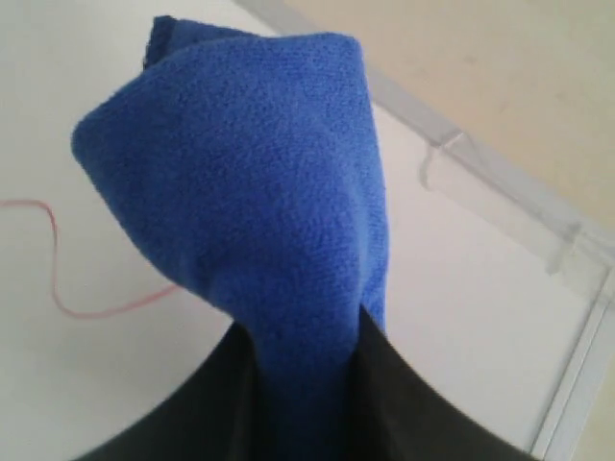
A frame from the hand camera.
Point (247, 90) lies at roughly 0.090 m from the camera.
The distance between the lens and point (434, 84) is 0.240 m.
Relative to the camera, point (154, 365) sits at a depth of 0.174 m.
A straight line from point (434, 84) to point (149, 274) would be 0.163 m long.
Comparing point (149, 274) and point (184, 221), the more distant object is point (149, 274).
Point (247, 90) lies at a distance from point (301, 213) of about 0.026 m.
The picture puts point (301, 213) at a depth of 0.086 m.
